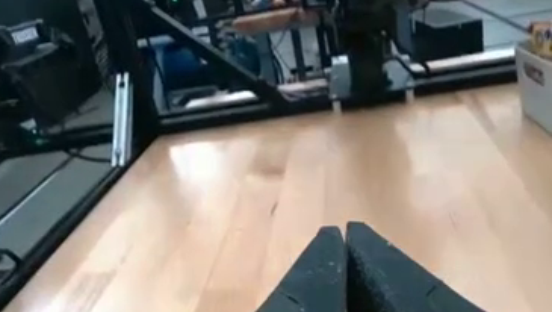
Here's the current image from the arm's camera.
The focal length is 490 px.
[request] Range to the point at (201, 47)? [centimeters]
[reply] 75.8 cm
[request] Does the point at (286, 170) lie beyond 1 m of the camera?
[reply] no
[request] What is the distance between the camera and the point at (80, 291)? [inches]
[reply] 16.6 in
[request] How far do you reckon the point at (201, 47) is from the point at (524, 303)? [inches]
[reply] 23.1 in
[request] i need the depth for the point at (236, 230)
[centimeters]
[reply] 46.7 cm
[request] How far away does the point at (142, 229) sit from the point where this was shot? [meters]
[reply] 0.509 m
